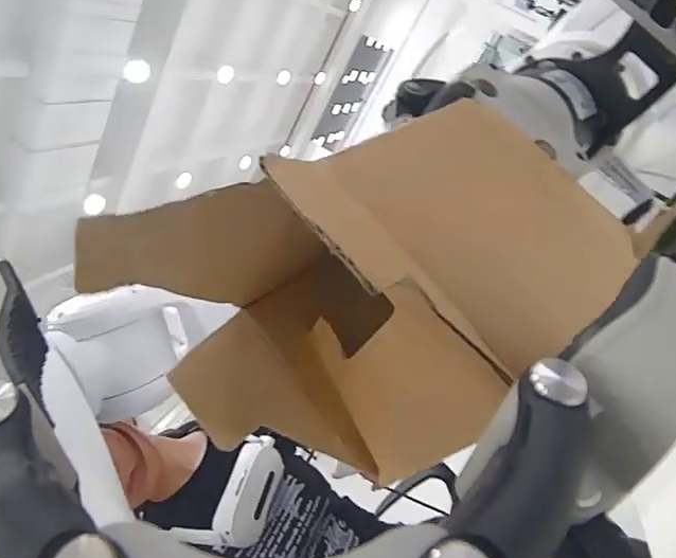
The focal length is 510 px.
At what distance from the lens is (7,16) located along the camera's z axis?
3.718m

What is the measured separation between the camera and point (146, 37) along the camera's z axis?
472.5 cm

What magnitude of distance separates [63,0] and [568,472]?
4.963 meters

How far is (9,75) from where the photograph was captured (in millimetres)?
3935

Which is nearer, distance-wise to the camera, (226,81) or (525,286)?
(525,286)

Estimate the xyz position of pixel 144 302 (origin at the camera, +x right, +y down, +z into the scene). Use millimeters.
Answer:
(-195, 23, 489)

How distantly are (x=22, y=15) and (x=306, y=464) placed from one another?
15.317 feet

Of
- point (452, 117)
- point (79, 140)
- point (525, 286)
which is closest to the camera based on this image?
point (525, 286)

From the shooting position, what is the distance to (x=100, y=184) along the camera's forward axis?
5.305m

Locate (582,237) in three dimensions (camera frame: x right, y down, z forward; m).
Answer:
(0.067, -0.012, 0.147)

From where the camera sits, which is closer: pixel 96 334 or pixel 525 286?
pixel 525 286

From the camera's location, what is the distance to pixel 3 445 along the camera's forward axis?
0.237 feet

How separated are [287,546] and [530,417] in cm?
84.0

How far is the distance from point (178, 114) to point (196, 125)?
1.157 ft

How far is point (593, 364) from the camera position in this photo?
0.086 metres

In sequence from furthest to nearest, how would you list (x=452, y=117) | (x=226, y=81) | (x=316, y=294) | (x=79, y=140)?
(x=226, y=81), (x=79, y=140), (x=316, y=294), (x=452, y=117)

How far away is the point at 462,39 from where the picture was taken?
21.883 ft

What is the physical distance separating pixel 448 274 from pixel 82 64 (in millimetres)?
5028

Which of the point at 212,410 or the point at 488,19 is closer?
the point at 212,410

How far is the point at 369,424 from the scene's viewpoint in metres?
0.167

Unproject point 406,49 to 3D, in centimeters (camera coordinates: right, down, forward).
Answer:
(90.0, -323.3, 697.4)

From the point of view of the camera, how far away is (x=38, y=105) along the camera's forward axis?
161.31 inches

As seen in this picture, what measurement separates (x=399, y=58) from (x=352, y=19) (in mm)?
960
